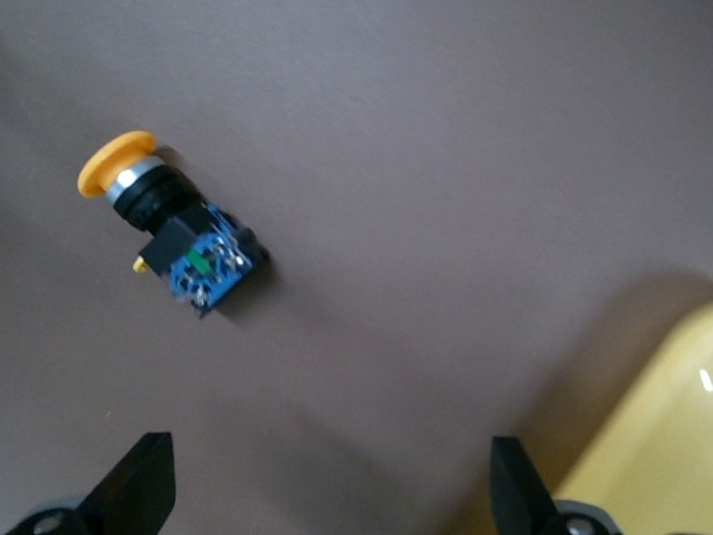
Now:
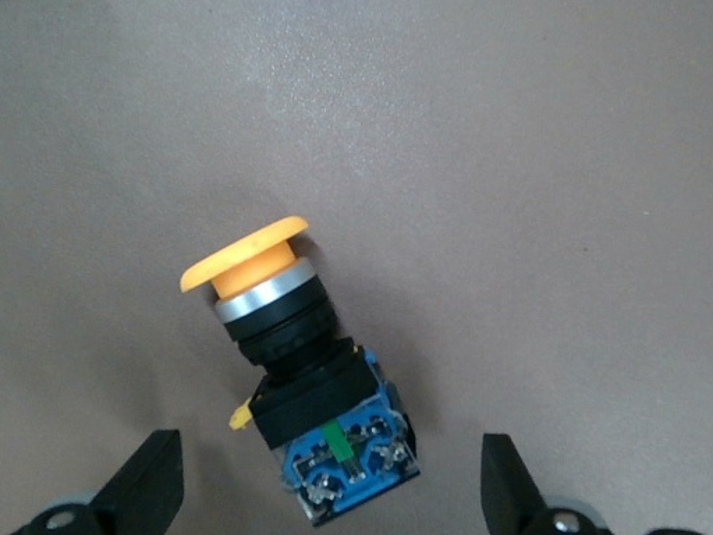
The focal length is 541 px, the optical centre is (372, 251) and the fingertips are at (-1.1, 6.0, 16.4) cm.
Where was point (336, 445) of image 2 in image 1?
[198, 264]
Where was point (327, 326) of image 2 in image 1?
[175, 193]
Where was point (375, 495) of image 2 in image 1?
[230, 290]
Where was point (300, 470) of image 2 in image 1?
[183, 285]
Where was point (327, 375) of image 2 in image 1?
[179, 220]
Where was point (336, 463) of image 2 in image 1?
[202, 275]
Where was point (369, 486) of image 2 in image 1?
[225, 285]
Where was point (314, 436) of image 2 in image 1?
[183, 262]
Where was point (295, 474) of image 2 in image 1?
[180, 289]
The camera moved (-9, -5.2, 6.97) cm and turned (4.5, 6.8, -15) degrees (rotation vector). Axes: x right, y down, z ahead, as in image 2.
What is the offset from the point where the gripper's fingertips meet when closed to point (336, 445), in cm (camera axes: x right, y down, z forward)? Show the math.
Same point in image 1: (198, 264)
Lens distortion: small
Corrected for the turn = (198, 264) rotated by (-4.5, -6.8, 15) degrees = (121, 251)
Parallax in x = 121 − 336 = -215 px
Pixels from centre = 121 − 372 = -251 px
Depth = (focal length × move right − pixels from centre × move ahead) ÷ parallax = (541 × (-9) − (-251) × 6.97) ÷ (-215) = (-4869 − (-1749.47)) ÷ (-215) = -3119.53 ÷ (-215) = 14.5 cm
Right of the camera = (x − centre x) × depth ÷ focal length = (336 − 372) × 14.5 ÷ 541 = -1.0 cm
Down from the camera = (y − centre y) × depth ÷ focal length = (445 − 251) × 14.5 ÷ 541 = 5.2 cm
From the fingertips = (right, down, depth) − fingertips = (-1.0, 5.2, 14.5) − (-1.1, 6.0, 16.4) = (0.1, -0.8, -1.9) cm
Between the fingers? yes
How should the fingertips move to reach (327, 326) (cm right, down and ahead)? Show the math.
Same point in image 1: (175, 193)
Lens distortion: small
Corrected for the turn = (175, 193) rotated by (-4.5, -6.8, 15) degrees = (119, 174)
Parallax in x = 119 − 327 = -208 px
Pixels from centre = 119 − 372 = -253 px
Depth = (focal length × move right − pixels from centre × move ahead) ÷ parallax = (541 × (-9) − (-253) × 6.97) ÷ (-208) = (-4869 − (-1763.41)) ÷ (-208) = -3105.59 ÷ (-208) = 14.9 cm
Right of the camera = (x − centre x) × depth ÷ focal length = (327 − 372) × 14.9 ÷ 541 = -1.2 cm
Down from the camera = (y − centre y) × depth ÷ focal length = (326 − 251) × 14.9 ÷ 541 = 2.1 cm
From the fingertips = (right, down, depth) − fingertips = (-1.2, 2.1, 14.9) − (-1.1, 6.0, 16.4) = (-0.1, -3.9, -1.5) cm
Between the fingers? no
